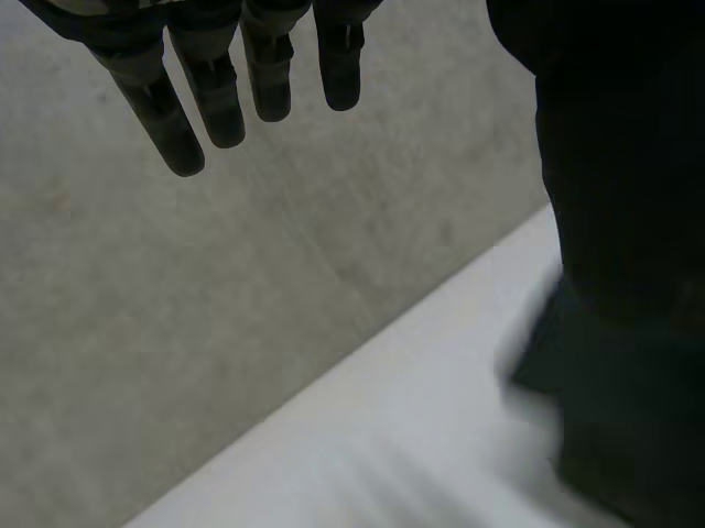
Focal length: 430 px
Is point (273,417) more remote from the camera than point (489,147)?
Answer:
No
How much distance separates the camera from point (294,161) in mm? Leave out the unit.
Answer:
644
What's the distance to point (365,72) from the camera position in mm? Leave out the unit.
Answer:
681
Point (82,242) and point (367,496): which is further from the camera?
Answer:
point (82,242)
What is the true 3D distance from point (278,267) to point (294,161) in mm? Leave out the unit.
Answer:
161
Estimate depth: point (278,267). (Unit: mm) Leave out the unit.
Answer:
635
